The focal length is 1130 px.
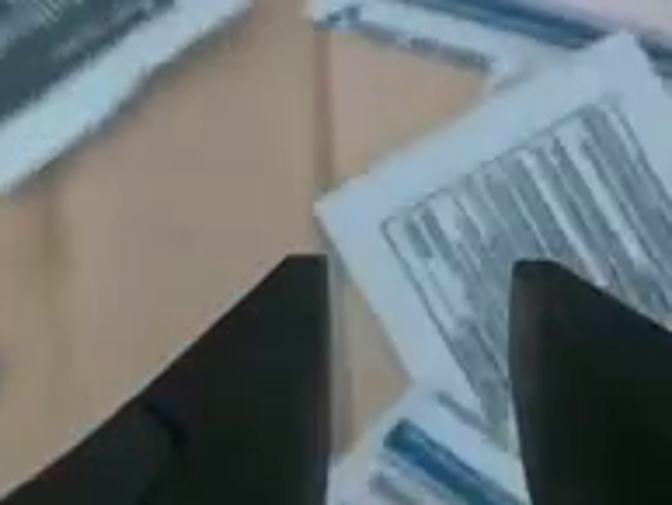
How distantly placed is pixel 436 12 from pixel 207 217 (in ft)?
0.170

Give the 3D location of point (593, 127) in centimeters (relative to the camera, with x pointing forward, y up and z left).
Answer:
(18.7, 2.1, -4.3)

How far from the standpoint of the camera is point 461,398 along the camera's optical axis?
17.8 cm

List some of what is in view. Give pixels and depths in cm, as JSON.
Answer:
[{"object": "white packet", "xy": [416, 315], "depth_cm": 18.1}]

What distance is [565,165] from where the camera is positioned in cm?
18.6

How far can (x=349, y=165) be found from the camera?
18.7 centimetres

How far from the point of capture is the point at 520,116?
18.7cm

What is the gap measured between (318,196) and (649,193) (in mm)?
54

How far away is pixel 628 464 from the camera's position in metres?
0.079

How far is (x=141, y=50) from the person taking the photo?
18.7 cm

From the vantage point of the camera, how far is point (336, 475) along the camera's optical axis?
176 millimetres

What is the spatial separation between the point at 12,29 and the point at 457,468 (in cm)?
10.2

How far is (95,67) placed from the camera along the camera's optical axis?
187mm

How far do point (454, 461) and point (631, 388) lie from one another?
10.0 cm

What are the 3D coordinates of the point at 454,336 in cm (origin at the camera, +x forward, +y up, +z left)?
(18.1, -1.3, -1.8)
